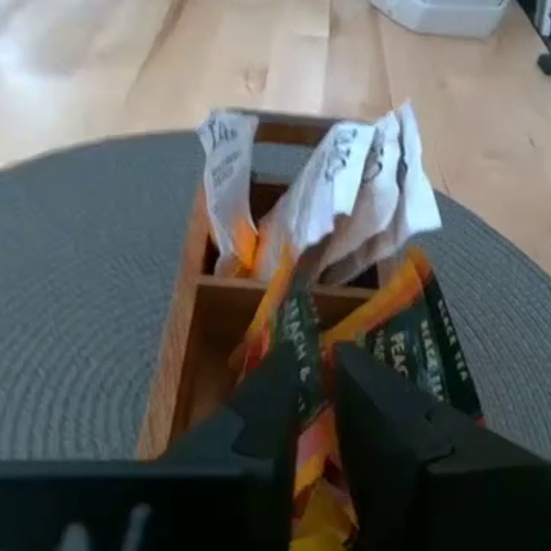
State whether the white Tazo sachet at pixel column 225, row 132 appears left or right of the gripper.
left
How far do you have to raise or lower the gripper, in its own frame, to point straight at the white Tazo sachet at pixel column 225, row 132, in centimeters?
up 4.3
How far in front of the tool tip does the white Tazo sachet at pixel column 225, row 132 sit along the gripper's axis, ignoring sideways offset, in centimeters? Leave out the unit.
10.8
